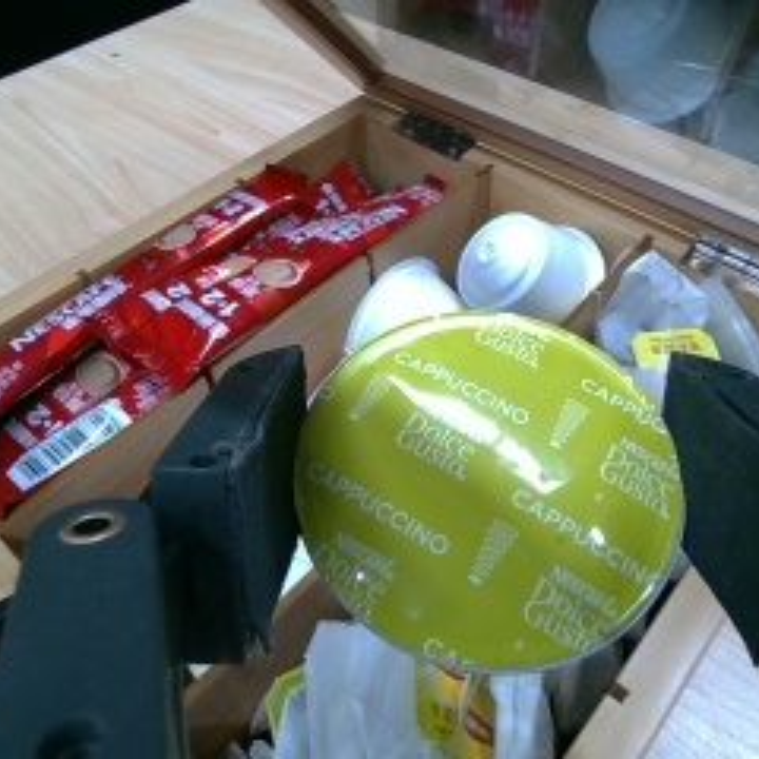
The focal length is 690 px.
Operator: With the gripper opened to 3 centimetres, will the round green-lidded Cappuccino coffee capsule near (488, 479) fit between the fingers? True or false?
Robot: false
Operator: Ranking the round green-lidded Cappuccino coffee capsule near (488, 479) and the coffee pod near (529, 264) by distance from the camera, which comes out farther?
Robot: coffee pod
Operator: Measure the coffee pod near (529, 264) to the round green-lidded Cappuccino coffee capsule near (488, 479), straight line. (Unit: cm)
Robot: 16.0
